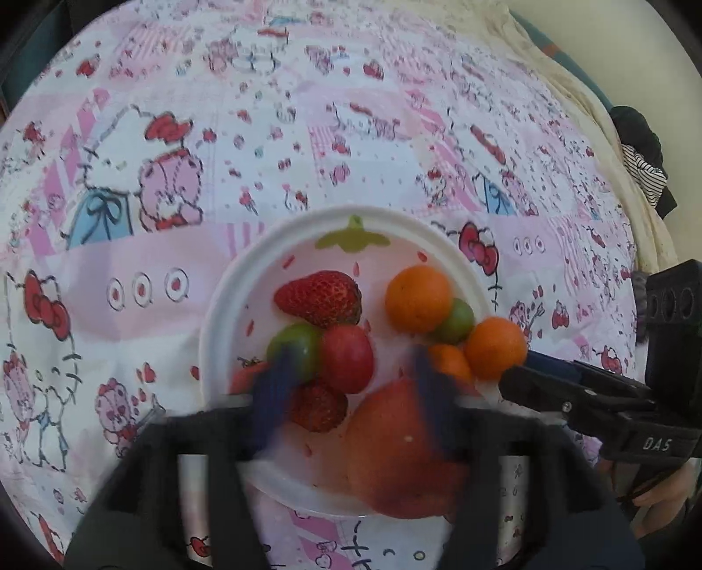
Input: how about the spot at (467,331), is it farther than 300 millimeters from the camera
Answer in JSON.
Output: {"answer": false}
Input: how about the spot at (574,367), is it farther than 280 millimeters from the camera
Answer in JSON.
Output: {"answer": false}
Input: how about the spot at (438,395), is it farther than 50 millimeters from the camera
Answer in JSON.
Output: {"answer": true}
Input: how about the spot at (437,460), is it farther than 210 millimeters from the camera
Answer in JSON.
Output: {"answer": false}
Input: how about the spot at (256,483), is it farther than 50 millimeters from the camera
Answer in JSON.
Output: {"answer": true}
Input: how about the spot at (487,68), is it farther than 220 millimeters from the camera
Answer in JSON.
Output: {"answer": true}
